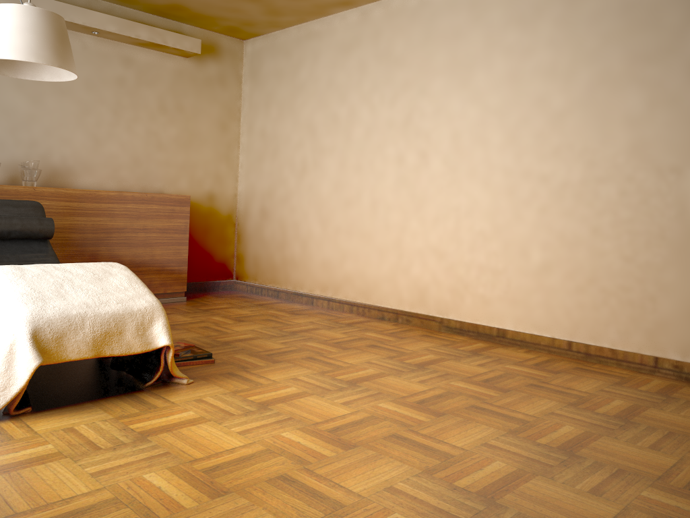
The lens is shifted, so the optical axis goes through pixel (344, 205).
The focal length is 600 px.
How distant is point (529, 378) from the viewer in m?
3.00

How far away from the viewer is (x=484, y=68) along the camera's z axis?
157 inches

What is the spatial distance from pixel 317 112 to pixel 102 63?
1.82 metres

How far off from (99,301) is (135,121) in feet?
9.83

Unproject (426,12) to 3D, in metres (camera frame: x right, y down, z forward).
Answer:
(0.60, -1.41, 4.34)

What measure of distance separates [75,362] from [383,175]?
2516mm

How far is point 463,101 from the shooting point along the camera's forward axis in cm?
409

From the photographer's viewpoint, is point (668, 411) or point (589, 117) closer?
point (668, 411)

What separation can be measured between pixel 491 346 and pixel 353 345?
878 millimetres

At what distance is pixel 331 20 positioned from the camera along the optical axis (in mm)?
5050

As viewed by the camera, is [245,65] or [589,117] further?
[245,65]

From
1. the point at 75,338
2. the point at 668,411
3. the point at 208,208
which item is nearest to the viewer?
the point at 75,338

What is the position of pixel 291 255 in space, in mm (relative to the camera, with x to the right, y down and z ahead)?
(-477, 444, 5304)

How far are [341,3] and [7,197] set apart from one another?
2.85 meters

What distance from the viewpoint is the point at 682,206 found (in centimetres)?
311

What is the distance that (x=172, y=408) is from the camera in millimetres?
2349

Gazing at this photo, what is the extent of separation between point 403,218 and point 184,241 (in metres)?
1.88

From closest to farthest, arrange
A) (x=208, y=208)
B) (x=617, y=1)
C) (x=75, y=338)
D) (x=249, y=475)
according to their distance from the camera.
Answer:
1. (x=249, y=475)
2. (x=75, y=338)
3. (x=617, y=1)
4. (x=208, y=208)

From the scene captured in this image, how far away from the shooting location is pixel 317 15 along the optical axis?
5.07 meters

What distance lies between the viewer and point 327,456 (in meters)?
1.94

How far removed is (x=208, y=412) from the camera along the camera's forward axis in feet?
7.61

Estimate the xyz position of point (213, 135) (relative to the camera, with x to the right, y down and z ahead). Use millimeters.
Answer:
(-1261, -664, 5695)

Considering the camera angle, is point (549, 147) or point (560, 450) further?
point (549, 147)
